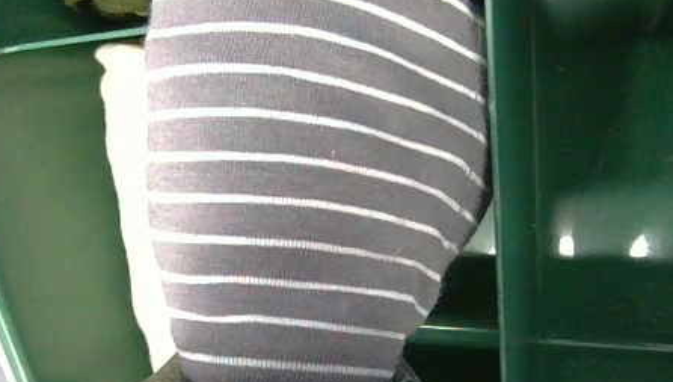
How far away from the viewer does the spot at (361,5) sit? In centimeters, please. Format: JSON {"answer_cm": 9.8}
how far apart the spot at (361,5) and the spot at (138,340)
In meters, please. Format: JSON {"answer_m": 0.144}
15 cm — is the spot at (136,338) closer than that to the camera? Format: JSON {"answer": false}
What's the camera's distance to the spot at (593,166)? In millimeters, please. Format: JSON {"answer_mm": 180}
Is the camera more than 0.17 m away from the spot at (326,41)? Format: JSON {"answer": false}
